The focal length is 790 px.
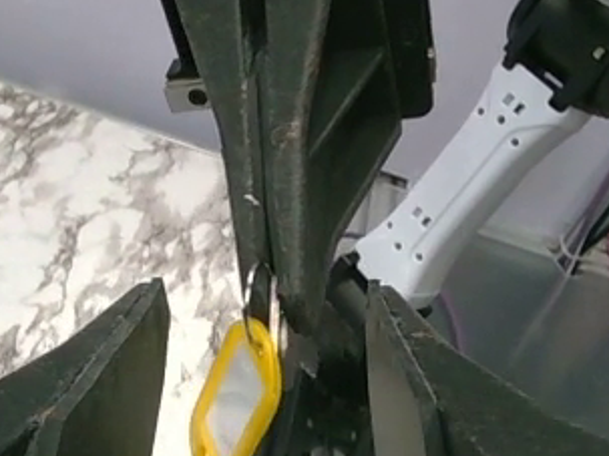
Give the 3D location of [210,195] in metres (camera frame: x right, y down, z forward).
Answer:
(-0.101, -0.035, 0.846)

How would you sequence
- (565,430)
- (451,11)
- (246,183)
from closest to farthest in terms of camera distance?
(565,430)
(246,183)
(451,11)

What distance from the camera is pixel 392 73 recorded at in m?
0.21

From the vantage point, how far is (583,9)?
49.4 centimetres

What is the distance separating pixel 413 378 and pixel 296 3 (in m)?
0.10

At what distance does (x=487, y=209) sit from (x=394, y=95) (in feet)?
1.24

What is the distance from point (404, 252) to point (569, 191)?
15.19 inches

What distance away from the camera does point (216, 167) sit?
87.8 cm

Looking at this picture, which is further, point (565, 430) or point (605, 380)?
point (605, 380)

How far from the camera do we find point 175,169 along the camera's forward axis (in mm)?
858

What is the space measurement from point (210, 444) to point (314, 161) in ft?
0.22

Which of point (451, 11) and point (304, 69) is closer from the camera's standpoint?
point (304, 69)

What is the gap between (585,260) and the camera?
0.94 meters

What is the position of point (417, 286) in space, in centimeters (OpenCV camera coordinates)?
(8.5, 4.4, 59.6)

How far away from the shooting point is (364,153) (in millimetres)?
204

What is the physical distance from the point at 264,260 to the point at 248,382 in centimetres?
2.5

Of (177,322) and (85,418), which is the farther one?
(177,322)

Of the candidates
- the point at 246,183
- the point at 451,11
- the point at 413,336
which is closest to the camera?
the point at 413,336

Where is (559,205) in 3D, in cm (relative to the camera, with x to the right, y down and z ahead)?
(29.6, -2.6, 91.3)

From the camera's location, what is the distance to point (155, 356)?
139mm

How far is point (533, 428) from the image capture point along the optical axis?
0.272 ft

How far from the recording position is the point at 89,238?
29.78 inches

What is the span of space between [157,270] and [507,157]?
1.180ft
